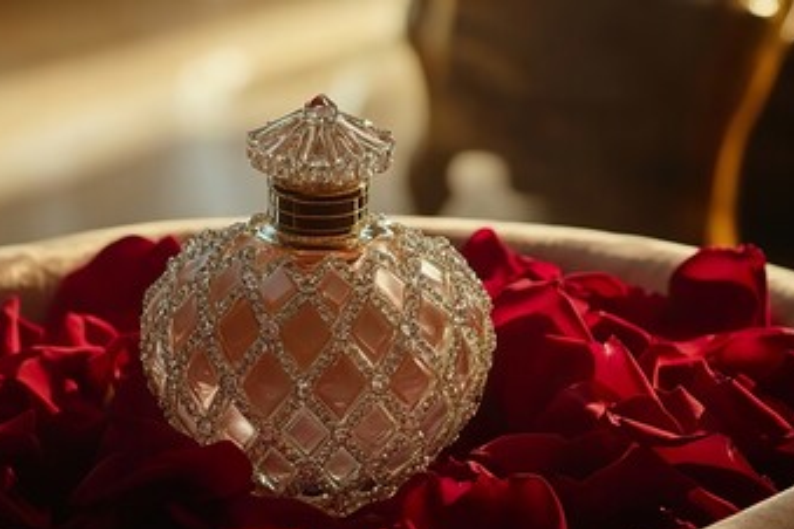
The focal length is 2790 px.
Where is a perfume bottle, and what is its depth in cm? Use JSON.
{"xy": [322, 326], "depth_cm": 73.6}
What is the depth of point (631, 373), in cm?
77.1
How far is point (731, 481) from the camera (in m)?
0.720
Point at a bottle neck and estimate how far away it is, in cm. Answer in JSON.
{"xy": [317, 214], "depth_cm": 73.6}
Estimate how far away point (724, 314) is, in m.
0.832
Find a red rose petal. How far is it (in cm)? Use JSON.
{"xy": [717, 293], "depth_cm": 83.3}
